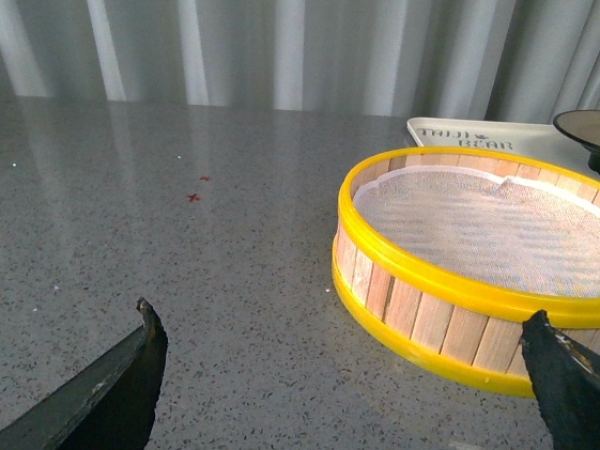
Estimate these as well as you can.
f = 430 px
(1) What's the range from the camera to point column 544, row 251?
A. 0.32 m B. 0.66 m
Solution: A. 0.32 m
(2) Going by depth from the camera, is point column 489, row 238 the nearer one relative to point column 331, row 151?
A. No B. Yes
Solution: B. Yes
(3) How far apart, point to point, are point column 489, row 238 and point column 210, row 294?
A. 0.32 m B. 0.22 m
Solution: B. 0.22 m
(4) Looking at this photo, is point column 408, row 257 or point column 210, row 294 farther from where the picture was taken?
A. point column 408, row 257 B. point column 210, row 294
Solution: B. point column 210, row 294
